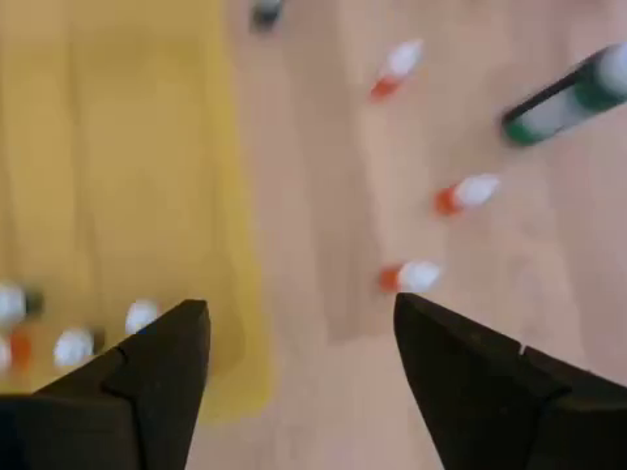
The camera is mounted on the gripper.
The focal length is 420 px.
What planar nudge makes the fingers point straight at the green-labelled bottle near (625, 67) in centimetres?
Answer: Go 18.7cm right and 6.2cm up.
At what distance from the camera does the green-labelled bottle near (625, 67) appear in centimetres?
Answer: Its depth is about 22.9cm.
